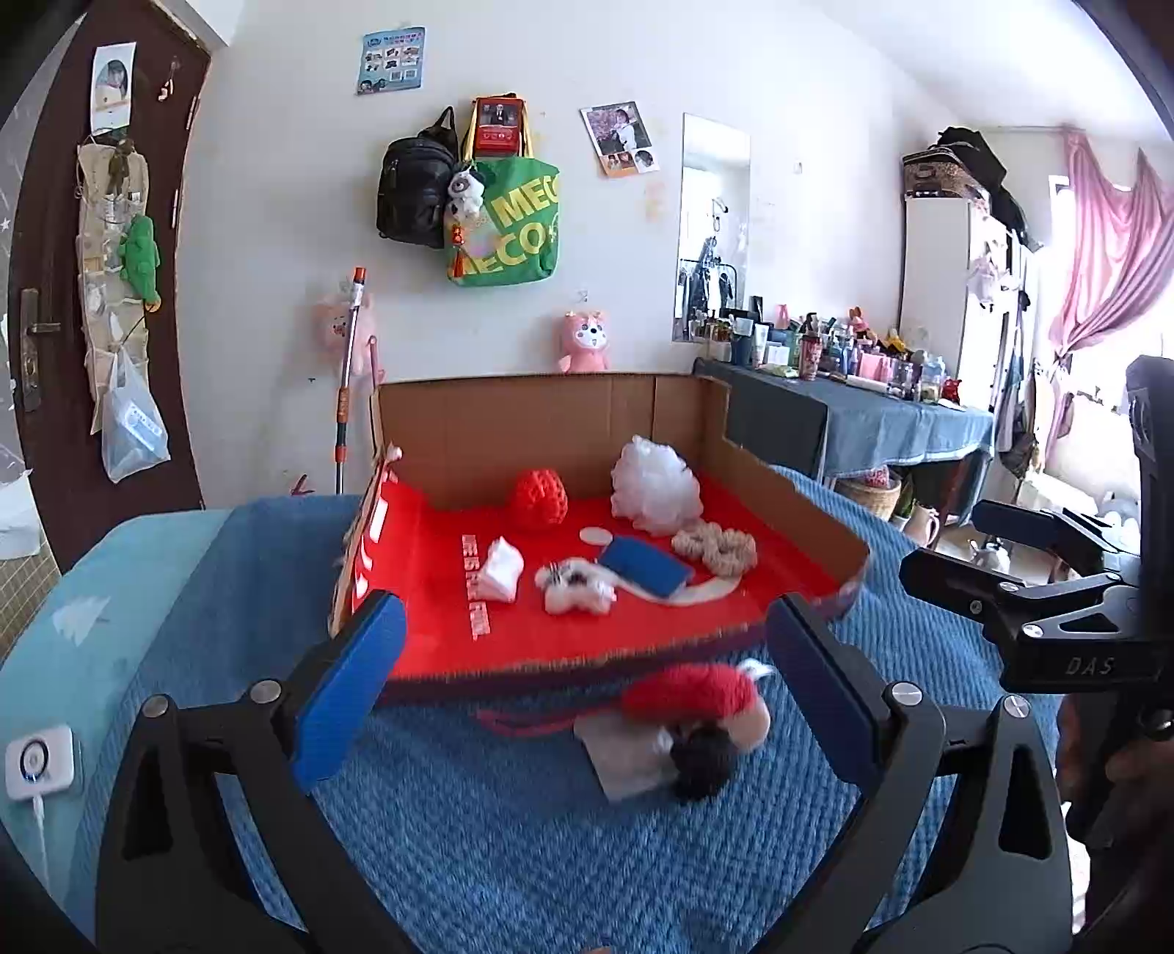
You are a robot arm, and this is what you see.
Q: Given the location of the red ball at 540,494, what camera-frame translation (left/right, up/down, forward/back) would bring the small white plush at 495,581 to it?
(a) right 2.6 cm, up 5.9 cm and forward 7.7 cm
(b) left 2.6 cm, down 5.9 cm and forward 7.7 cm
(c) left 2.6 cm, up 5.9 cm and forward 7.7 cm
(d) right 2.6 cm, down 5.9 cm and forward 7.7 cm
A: a
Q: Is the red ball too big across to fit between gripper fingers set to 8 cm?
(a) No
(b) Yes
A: a
